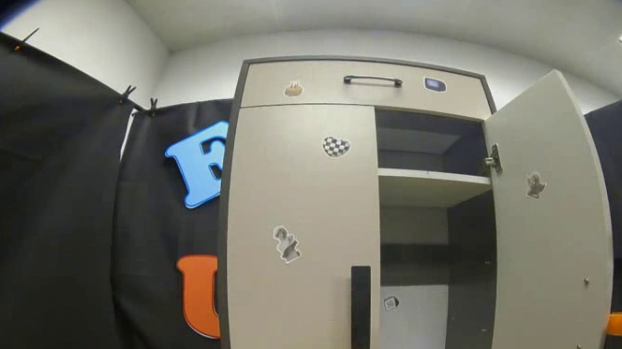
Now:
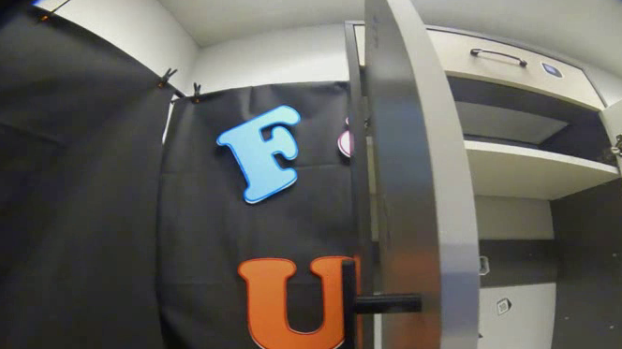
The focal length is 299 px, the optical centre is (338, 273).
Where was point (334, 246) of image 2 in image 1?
hidden
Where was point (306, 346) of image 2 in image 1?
hidden
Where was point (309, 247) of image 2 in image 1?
hidden
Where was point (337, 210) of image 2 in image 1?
hidden
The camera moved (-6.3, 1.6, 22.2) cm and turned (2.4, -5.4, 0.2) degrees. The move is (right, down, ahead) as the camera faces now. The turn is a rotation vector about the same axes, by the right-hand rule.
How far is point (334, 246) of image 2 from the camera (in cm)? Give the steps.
In image 1: hidden, so can't triangulate
Estimated depth ≈ 41.5 cm
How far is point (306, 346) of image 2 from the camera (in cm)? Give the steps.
In image 1: hidden, so can't triangulate
Estimated depth ≈ 40.6 cm
